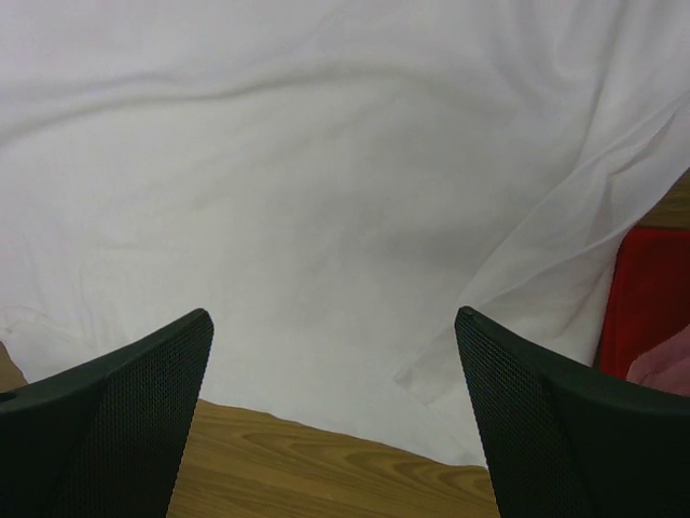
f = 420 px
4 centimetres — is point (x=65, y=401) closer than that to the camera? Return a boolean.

False

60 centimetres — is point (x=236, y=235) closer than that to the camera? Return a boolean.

True

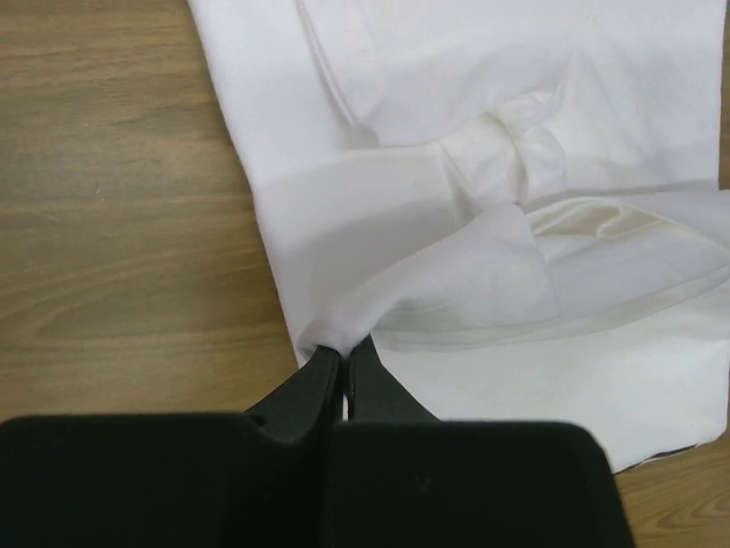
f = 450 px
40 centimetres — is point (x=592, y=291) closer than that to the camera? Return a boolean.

True

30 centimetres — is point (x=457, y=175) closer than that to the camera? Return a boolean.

True

